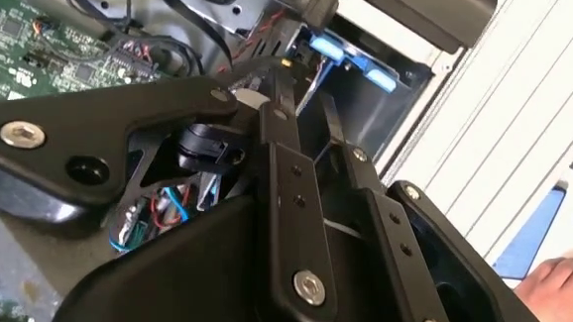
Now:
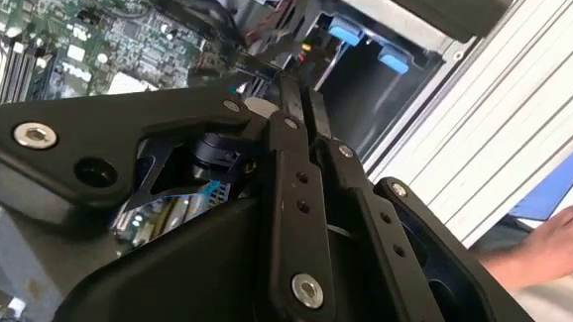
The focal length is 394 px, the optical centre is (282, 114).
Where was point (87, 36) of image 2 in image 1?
[32, 81]
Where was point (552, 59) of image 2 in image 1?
[515, 102]
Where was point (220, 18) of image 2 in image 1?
[184, 61]
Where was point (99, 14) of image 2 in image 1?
[48, 57]
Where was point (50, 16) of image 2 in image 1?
out of view
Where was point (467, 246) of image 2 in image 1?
hidden
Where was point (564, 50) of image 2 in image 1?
[524, 92]
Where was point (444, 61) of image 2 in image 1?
[433, 74]
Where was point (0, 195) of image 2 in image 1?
on the gripper
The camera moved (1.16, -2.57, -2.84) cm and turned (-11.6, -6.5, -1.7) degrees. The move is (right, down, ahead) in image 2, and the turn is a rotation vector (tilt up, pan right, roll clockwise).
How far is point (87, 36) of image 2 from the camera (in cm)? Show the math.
In image 1: (32, 81)
Lens distortion: small
Corrected for the turn = (32, 81) rotated by (11.6, 6.5, 1.7) degrees = (85, -4)
Disparity in y = -4 - 36 = -40 px
Pixels from centre = -4 - 114 = -118 px
Depth = (focal length * move down - pixels from centre * move ahead) / disparity = (394 * (-2.57) - (-118) * (-2.84)) / (-40) = (-1012.58 - 335.12) / (-40) = -1347.7 / (-40) = 33.7 cm
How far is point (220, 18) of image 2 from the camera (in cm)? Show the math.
In image 1: (184, 61)
Lens distortion: small
Corrected for the turn = (184, 61) rotated by (11.6, 6.5, 1.7) degrees = (230, -24)
Disparity in y = -24 - 18 = -42 px
Pixels from centre = -24 - 114 = -138 px
Depth = (focal length * move down - pixels from centre * move ahead) / disparity = (394 * (-2.57) - (-138) * (-2.84)) / (-42) = (-1012.58 - 391.92) / (-42) = -1404.5 / (-42) = 33.4 cm
